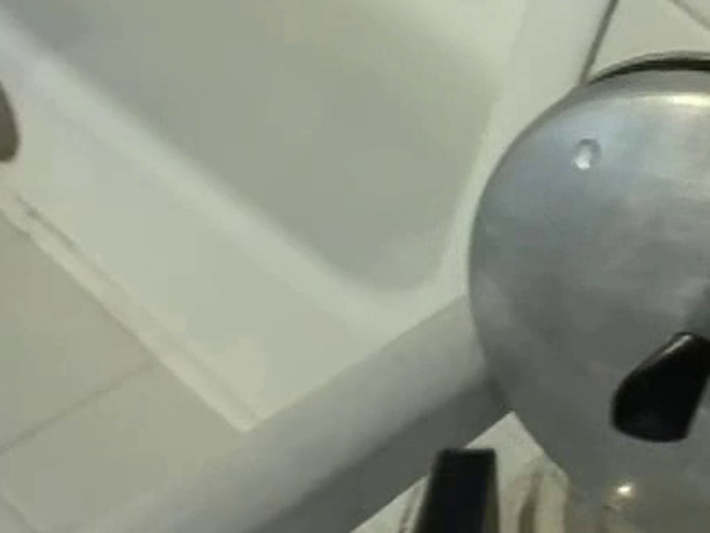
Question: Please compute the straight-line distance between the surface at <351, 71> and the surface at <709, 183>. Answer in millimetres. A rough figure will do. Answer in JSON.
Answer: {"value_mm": 414}

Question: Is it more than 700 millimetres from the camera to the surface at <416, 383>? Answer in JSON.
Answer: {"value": false}

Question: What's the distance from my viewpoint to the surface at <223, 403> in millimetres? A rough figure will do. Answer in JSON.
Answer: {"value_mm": 735}

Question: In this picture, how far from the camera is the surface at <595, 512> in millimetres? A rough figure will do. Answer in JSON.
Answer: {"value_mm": 553}

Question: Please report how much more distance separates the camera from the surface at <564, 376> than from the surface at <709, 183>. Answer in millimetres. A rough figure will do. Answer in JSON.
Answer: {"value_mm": 55}

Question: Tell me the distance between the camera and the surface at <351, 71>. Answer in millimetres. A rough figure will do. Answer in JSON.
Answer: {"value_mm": 740}

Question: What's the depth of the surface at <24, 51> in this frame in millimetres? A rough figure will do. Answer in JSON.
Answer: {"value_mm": 711}

